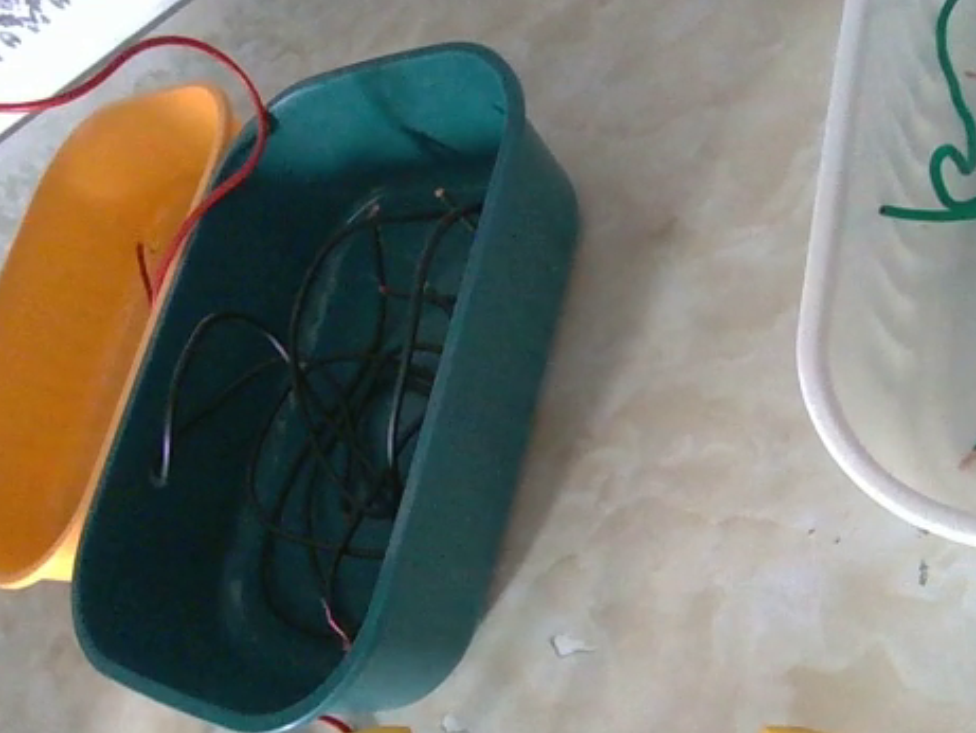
<question>Estimate depth: the teal bin. Use inches. Round it.</question>
<answer>It's about 11 inches away.</answer>
<question>Estimate the physical length of the teal bin from the picture. Use inches. Round it.</question>
<answer>I'd guess 9 inches.</answer>
